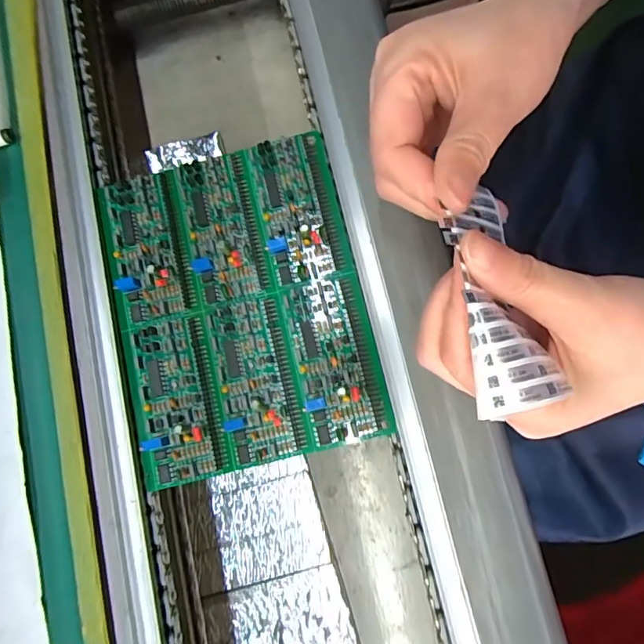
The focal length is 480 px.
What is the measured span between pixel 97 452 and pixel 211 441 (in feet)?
0.17

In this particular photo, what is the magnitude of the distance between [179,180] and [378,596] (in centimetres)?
29.2

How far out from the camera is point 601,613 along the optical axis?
533 mm

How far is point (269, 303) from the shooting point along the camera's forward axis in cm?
24.7

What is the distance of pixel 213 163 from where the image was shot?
25.8 cm

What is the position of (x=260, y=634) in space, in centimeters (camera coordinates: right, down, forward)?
(-4.0, 20.3, 30.8)

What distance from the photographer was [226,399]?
0.24 meters

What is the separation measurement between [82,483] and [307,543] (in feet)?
0.52

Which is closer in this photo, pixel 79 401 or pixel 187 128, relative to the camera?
pixel 79 401

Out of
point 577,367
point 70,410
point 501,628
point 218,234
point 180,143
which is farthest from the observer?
point 180,143

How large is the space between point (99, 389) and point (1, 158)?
5.51 inches

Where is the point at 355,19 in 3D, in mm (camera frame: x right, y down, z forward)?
(19, -168, 265)

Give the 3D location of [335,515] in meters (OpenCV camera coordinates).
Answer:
(0.010, 0.134, 0.329)

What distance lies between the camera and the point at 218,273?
252mm

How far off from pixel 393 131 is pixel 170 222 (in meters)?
0.14

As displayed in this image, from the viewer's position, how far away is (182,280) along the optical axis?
25.2 cm

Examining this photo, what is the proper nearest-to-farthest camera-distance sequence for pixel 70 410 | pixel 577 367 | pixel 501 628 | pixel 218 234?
pixel 577 367 < pixel 501 628 < pixel 70 410 < pixel 218 234

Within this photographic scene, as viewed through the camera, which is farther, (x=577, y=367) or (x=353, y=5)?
(x=353, y=5)

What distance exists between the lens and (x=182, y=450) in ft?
0.78

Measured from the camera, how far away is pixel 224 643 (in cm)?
30.9

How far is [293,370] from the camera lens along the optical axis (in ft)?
0.78

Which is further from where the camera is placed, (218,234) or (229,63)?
(229,63)

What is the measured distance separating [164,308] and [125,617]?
14.8 cm
